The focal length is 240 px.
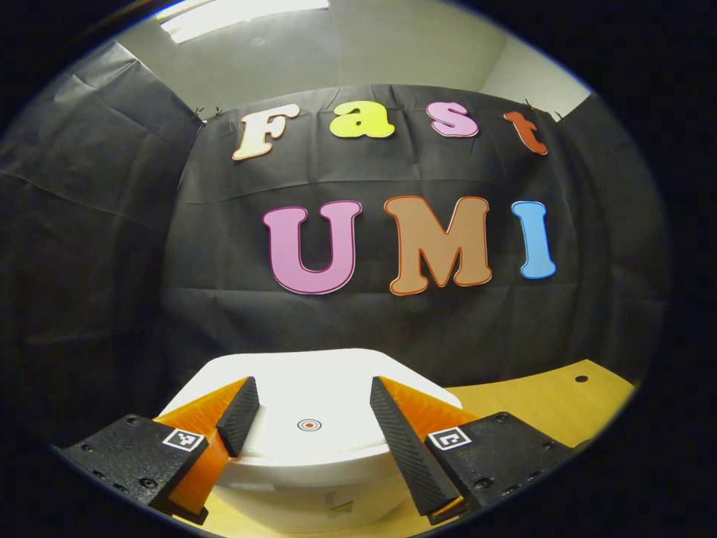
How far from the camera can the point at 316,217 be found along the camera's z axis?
0.65 meters

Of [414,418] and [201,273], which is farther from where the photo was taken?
[201,273]

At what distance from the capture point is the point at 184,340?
62.7 cm

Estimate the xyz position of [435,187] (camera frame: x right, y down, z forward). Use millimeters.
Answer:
(234, -266, 636)

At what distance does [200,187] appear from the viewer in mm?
682

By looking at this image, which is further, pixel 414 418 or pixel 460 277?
pixel 460 277

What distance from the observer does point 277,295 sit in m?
0.65

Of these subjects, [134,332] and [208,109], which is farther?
[208,109]

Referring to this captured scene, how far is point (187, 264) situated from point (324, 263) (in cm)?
47.9

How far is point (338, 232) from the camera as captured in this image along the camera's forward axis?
25.22 inches

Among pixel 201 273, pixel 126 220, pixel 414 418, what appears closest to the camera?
pixel 414 418

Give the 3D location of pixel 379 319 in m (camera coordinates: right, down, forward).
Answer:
(0.060, 0.157, 0.638)

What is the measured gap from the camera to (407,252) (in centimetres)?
62.3

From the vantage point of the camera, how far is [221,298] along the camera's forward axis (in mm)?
649

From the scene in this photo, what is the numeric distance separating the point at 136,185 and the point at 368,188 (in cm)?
71.5

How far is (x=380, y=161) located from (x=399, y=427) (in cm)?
73.3

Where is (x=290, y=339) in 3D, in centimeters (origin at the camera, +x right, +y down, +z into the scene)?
(-19.3, 23.8, 64.6)

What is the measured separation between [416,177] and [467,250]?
0.28m

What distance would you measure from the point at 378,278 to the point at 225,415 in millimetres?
571

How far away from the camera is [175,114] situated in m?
0.51

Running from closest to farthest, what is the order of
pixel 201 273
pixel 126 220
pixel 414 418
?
pixel 414 418
pixel 126 220
pixel 201 273

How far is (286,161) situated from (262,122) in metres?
0.30

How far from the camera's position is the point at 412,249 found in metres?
0.62
